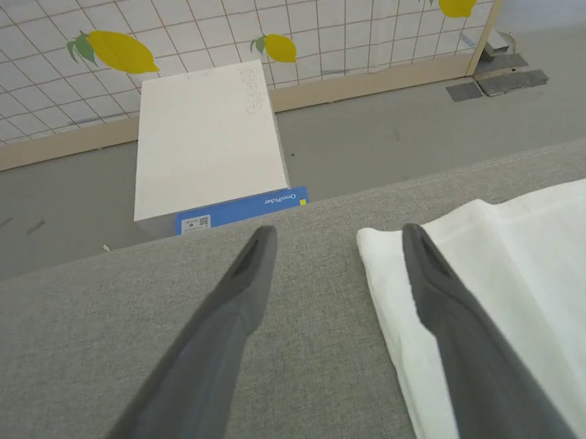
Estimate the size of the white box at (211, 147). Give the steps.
Physical size ≈ 22.7 cm
Opposite edges: (137, 162), (277, 135)
Size in the image = √((277 - 137)² + (162 - 135)²) = 143 px
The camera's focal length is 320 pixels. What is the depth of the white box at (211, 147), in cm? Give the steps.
Depth = focal length · physical size / size in the image = 320 · 22.7 / 143 = 50.8 cm
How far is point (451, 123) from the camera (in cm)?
70.6
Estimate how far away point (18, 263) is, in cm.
60.3
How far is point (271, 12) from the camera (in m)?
0.532
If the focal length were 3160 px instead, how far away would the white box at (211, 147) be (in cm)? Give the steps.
Depth = focal length · physical size / size in the image = 3160 · 22.7 / 143 = 501.6 cm
